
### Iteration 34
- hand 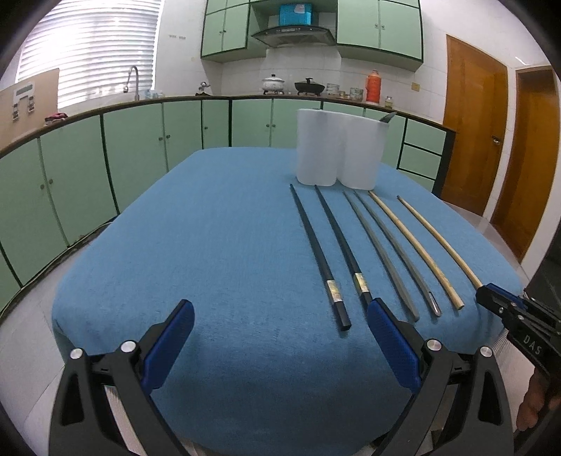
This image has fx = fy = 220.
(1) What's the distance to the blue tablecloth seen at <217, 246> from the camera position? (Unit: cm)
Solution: 18.9 centimeters
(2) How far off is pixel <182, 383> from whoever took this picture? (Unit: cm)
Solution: 8.8 centimeters

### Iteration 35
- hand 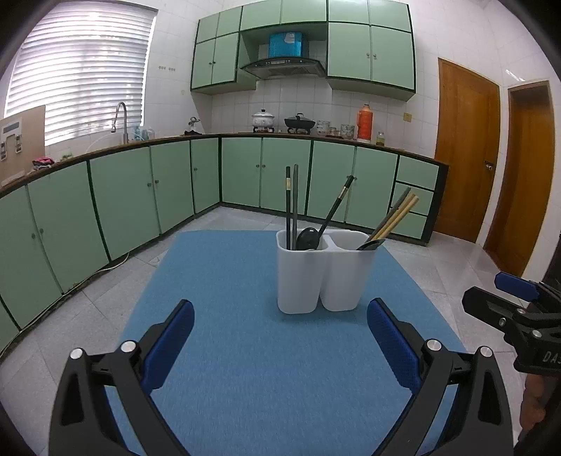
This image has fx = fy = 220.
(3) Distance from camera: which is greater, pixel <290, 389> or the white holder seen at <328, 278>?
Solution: The white holder seen at <328, 278>
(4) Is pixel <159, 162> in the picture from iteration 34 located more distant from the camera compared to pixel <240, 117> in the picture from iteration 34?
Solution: No
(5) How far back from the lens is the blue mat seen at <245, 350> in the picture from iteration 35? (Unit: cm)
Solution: 26.2 centimeters
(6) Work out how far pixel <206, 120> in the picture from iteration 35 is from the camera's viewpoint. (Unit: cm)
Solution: 226.2 centimeters
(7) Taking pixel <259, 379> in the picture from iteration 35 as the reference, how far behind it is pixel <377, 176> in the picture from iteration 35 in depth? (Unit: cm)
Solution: 132.4 centimeters
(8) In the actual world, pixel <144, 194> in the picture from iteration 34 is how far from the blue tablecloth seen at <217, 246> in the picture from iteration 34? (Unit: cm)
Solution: 19.6 centimeters
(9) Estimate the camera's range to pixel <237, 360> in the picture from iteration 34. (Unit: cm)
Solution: 10.5 centimeters
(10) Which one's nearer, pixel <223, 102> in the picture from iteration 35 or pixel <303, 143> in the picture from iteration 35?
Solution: Pixel <303, 143> in the picture from iteration 35
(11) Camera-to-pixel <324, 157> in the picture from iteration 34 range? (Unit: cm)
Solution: 30.5 centimeters
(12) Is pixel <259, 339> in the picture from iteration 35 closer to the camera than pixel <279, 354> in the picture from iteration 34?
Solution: No
